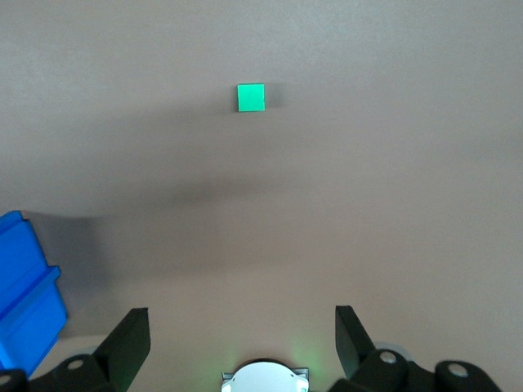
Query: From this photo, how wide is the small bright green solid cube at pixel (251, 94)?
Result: Edge to edge, the small bright green solid cube at pixel (251, 94) spans 3.6cm.
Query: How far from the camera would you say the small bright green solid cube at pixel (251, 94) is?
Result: The small bright green solid cube at pixel (251, 94) lies at roughly 43.1cm from the camera.
